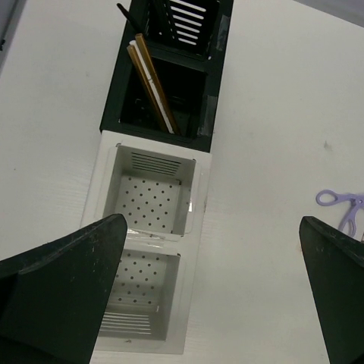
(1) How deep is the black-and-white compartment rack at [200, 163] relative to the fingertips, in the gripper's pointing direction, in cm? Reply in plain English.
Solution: The along-axis distance from the fingertips to the black-and-white compartment rack at [200, 163] works out to 11.9 centimeters.
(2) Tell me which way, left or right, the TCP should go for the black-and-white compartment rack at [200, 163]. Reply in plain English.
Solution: Aligning the TCP with the black-and-white compartment rack at [200, 163] requires a shift to the left.
